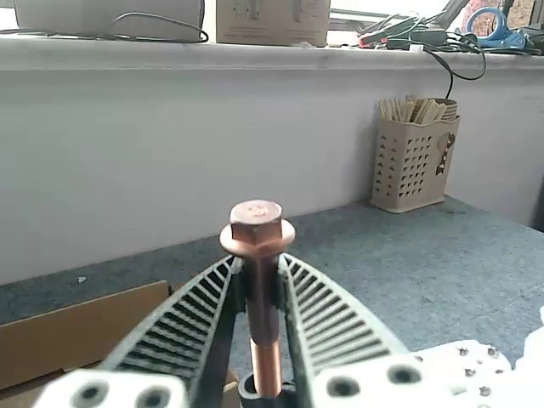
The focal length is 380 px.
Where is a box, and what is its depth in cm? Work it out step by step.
Position in the image: (244, 21)
Edges: (216, 23), (328, 23)
Apparent span = 328 - 216 = 112 px
Physical span ≈ 17.0 cm
Depth = focal length * physical span / apparent span = 380 * 17.0 / 112 = 57.7 cm
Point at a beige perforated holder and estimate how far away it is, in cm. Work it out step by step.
Position in the image: (414, 152)
Edges: (409, 210), (419, 125)
Apparent span = sqrt((419 - 409)^2 + (210 - 125)^2) = 86 px
Physical span ≈ 15.9 cm
Depth = focal length * physical span / apparent span = 380 * 15.9 / 86 = 70.3 cm
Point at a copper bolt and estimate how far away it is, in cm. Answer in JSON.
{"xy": [256, 235], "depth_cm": 10.9}
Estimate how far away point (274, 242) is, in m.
0.110
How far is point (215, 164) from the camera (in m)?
0.536
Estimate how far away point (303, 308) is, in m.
0.095
